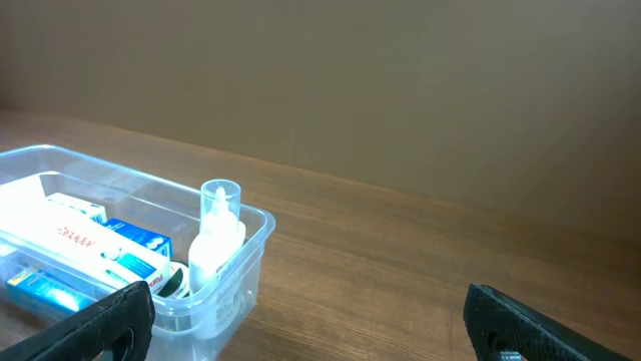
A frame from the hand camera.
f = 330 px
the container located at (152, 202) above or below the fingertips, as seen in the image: above
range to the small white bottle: 244 millimetres
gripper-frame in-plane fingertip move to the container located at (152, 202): left: 182 millimetres, down: 98 millimetres
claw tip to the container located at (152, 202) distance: 316 millimetres
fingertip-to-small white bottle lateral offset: left: 77 millimetres
